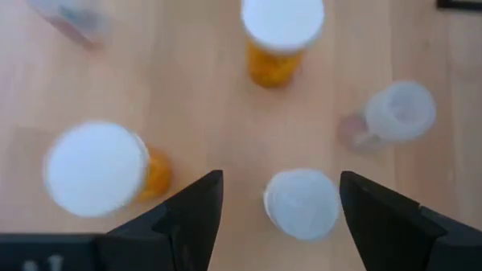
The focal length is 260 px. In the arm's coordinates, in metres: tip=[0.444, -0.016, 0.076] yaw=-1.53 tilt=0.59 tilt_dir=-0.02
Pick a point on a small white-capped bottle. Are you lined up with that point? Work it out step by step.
Small white-capped bottle: at (303, 203)
Where the gripper would land: (277, 191)
Gap right in the picture ≈ 0.012 m
Gap up in the picture ≈ -0.005 m
Picture right, in the arm's axes = (cos(yaw), sin(yaw)) = (cos(-1.53), sin(-1.53)) = (0.041, -0.999)
Picture up, in the arm's axes = (-sin(yaw), cos(yaw)) = (0.999, 0.041)
Move = gap right × picture right + gap up × picture up = 0.012 × (0.041, -0.999) + (-0.005) × (0.999, 0.041) = (-0.005, -0.012) m
New position = tip + move = (0.444, -0.016) + (-0.005, -0.012) = (0.439, -0.028) m
Distance to move = √((-0.005)² + (-0.012)²) = 0.013 m
Lined up (within 0.02 m)? 0.013 < 0.02, so yes
